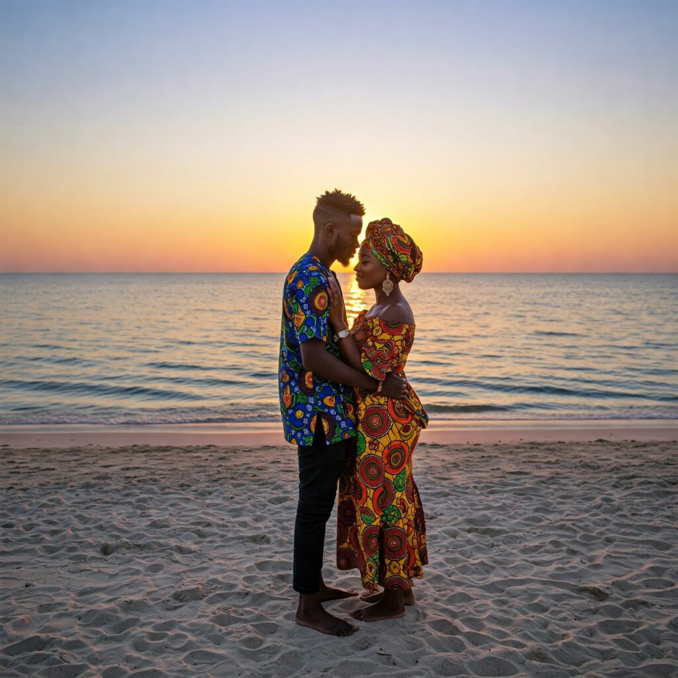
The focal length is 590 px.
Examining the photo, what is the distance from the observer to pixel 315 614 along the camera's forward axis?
343cm

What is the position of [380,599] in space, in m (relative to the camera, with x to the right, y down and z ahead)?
(0.26, 1.61, 3.66)

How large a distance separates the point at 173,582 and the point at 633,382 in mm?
16389

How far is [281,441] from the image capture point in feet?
30.0

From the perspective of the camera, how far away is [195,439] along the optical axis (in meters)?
9.35

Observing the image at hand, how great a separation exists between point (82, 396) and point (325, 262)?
1318 centimetres

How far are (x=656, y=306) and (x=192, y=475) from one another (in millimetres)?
52413

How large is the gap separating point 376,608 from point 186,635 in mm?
1107

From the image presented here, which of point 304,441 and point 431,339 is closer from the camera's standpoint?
point 304,441

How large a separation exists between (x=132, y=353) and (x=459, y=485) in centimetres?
1782

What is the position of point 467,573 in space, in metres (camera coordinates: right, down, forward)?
(0.92, 1.68, 4.23)

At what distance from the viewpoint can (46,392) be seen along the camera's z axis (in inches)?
589

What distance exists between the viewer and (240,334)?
29.3 meters

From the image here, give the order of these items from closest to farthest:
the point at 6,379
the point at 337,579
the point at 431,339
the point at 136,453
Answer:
the point at 337,579 < the point at 136,453 < the point at 6,379 < the point at 431,339

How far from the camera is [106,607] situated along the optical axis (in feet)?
11.8

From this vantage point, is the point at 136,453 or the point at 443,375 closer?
the point at 136,453

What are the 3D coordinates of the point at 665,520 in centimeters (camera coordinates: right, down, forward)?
(287, 159, 520)

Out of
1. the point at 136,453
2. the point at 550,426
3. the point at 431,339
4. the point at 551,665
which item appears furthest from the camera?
the point at 431,339

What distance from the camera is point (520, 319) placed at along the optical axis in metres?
38.6

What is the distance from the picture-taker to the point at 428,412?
12.7m

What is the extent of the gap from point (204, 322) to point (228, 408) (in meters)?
22.1

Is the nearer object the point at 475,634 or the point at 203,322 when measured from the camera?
the point at 475,634

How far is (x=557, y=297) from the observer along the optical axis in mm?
65000
